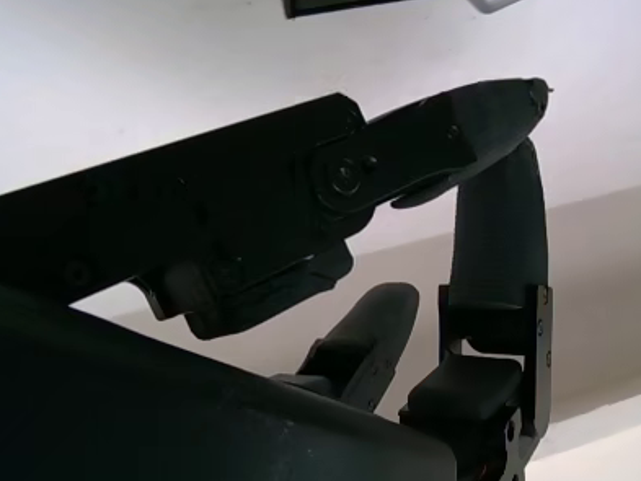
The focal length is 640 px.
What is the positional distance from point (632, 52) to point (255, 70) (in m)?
0.209

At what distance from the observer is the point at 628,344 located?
0.836 m

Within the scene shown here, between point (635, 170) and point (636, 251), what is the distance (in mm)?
298

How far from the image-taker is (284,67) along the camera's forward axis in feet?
0.893

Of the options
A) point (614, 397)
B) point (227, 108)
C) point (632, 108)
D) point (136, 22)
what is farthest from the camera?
point (614, 397)

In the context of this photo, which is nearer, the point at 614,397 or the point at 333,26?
the point at 333,26

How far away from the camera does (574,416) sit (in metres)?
0.729

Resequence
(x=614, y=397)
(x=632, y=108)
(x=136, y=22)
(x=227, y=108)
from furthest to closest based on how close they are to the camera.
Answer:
(x=614, y=397), (x=632, y=108), (x=227, y=108), (x=136, y=22)

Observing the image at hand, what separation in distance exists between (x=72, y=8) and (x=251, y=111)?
0.100 meters

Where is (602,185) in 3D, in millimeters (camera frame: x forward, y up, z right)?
(624, 57, 287)

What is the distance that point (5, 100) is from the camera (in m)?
0.253

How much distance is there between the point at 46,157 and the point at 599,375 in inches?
30.05

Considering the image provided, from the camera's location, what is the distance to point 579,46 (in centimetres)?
31.5

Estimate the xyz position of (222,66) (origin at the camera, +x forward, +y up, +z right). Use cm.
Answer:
(26.1, 6.7, -3.7)

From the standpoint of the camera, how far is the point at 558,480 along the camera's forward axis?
0.784 m

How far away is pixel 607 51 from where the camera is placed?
0.326 meters

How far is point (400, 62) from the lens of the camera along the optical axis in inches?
11.30

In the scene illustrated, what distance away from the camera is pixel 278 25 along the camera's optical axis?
243mm

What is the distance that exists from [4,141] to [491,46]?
21.2cm

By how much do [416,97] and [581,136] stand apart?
0.642 feet

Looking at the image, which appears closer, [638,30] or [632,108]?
[638,30]

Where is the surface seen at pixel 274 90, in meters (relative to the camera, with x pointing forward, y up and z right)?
(0.288, 0.065, -0.019)
